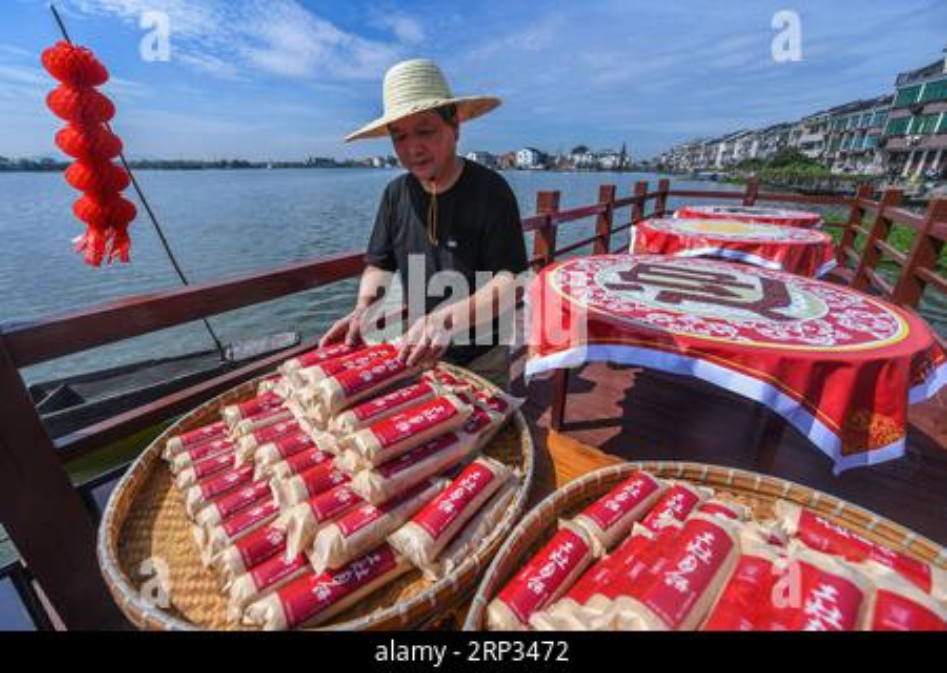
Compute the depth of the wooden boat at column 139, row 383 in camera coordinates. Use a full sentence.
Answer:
The z-distance from the camera to the wooden boat at column 139, row 383 is 412.4 cm.
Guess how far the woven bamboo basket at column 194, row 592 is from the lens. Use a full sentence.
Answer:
The estimated depth of the woven bamboo basket at column 194, row 592 from the camera is 88.9 cm.
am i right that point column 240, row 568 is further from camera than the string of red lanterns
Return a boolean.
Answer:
false
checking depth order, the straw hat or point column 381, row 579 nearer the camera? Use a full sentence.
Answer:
Comparing how far the straw hat and point column 381, row 579 are from the camera, the nearer is point column 381, row 579.
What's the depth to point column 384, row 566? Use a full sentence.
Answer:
The image puts point column 384, row 566 at a depth of 90.0 cm.
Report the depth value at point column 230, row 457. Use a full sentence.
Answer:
In this image, the depth of point column 230, row 457 is roughly 108.5 cm.
